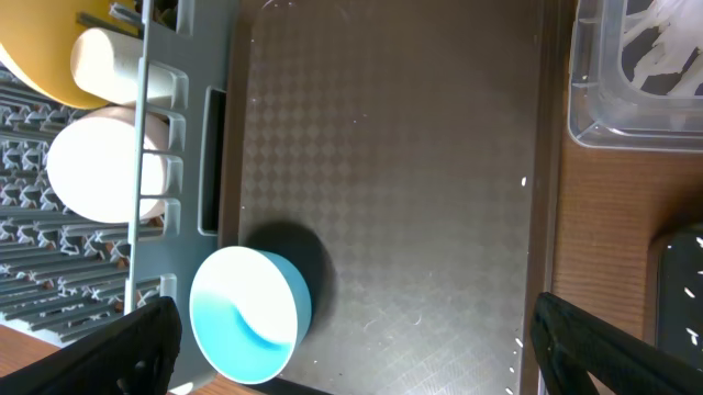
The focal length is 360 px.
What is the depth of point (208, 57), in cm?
35.1
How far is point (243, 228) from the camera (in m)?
0.37
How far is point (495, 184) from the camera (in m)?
0.27
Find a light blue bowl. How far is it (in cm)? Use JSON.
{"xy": [249, 294], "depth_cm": 36.4}
